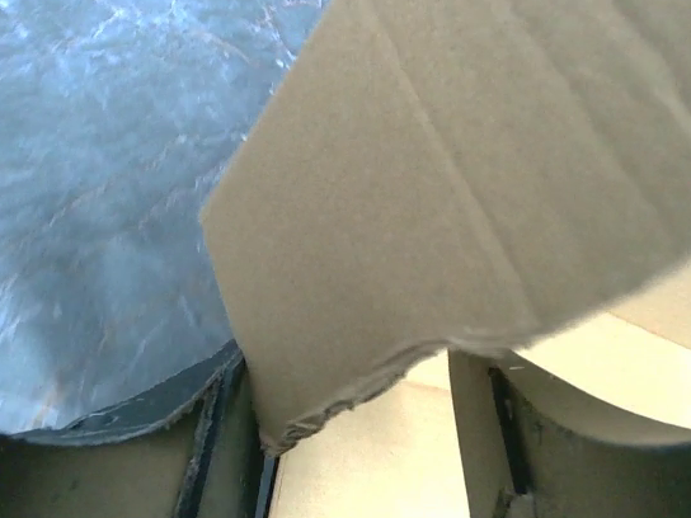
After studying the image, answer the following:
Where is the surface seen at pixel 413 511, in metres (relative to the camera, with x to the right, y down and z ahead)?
(0.026, 0.098, 0.190)

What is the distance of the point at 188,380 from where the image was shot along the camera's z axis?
9.8 centimetres

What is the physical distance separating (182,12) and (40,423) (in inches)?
6.14

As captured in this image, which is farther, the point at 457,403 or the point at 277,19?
the point at 277,19

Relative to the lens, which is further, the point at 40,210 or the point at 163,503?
the point at 40,210

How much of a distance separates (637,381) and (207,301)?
197 mm

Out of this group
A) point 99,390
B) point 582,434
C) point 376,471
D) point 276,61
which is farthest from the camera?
point 276,61

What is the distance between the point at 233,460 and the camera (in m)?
0.099

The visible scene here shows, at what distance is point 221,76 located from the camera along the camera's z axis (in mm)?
201

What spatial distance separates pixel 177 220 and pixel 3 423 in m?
0.079

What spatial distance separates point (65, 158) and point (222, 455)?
122mm

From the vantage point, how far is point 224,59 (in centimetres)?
20.3

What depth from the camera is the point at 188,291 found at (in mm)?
176

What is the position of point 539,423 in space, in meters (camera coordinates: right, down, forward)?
(0.029, 0.025, 0.073)

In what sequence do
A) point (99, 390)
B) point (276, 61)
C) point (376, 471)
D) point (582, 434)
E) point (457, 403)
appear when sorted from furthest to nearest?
point (276, 61)
point (376, 471)
point (99, 390)
point (457, 403)
point (582, 434)

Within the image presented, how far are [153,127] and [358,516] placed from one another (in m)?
0.161

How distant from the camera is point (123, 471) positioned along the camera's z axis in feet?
0.187

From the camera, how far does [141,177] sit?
177 mm

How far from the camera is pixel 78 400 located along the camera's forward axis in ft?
0.502

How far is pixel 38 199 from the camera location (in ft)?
0.525

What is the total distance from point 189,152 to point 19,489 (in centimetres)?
15.7

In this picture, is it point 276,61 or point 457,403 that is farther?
point 276,61

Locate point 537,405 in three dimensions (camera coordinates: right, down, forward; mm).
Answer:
(32, 24, 80)
